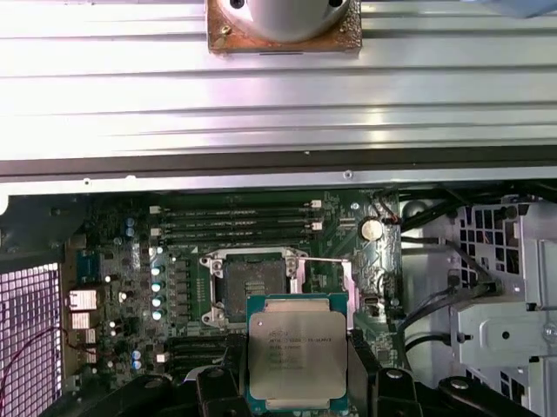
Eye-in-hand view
### Let me check the distance from the green motherboard near column 175, row 287 to the cpu near column 298, row 350. Reply in plain English.
8.1in or so.

### Is the cpu near column 298, row 350 more remote from the camera than the green motherboard near column 175, row 287?
no

### Compute the depth of the surface at column 426, row 249 in camera coordinates. Reply in plain English.
14.0in or so.

### Between the surface at column 46, row 305 and the surface at column 13, row 39, what's the distance? Reply in plain English.
Around 10.8in.

